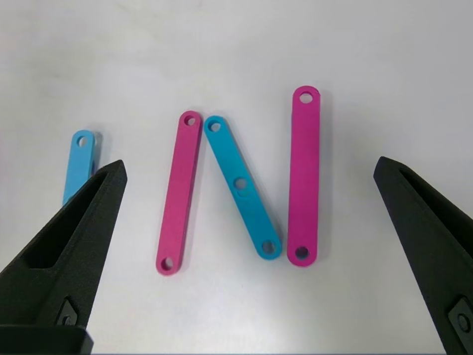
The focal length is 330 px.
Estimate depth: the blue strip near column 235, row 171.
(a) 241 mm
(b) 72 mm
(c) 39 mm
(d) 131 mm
a

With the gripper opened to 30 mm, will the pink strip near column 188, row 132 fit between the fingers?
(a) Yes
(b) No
a

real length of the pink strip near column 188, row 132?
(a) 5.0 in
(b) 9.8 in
a

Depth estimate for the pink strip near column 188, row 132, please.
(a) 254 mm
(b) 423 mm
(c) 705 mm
a

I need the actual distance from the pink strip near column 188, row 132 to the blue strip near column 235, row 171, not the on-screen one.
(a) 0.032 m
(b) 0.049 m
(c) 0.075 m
b

